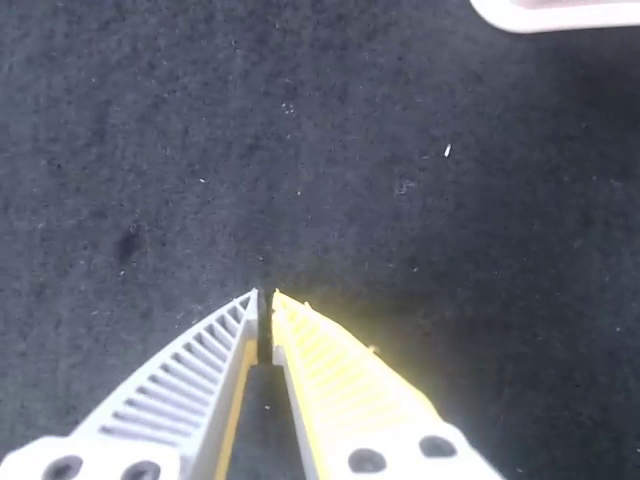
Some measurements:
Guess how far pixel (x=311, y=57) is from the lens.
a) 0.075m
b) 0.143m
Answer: b
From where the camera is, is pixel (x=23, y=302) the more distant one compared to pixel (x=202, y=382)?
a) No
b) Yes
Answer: b
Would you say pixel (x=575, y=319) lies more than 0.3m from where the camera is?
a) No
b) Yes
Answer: a
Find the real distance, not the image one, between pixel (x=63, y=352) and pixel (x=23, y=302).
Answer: 0.020m
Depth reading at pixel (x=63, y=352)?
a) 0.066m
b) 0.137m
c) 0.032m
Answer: b
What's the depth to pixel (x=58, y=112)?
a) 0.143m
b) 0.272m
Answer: a
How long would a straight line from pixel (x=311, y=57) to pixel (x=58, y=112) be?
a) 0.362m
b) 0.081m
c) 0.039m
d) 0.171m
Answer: b
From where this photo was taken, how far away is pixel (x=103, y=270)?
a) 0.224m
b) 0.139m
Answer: b
